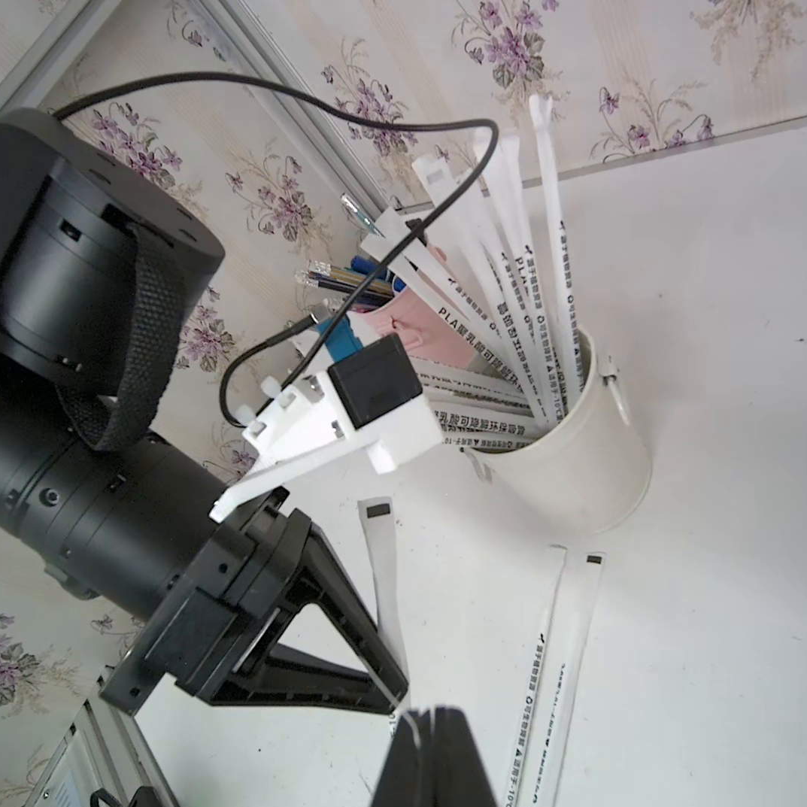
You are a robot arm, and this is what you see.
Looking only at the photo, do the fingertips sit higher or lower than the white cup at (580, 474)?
In the photo, the fingertips appear lower than the white cup at (580, 474).
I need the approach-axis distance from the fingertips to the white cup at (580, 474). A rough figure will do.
About 8 inches.
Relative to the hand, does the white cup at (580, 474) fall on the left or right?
That's right.
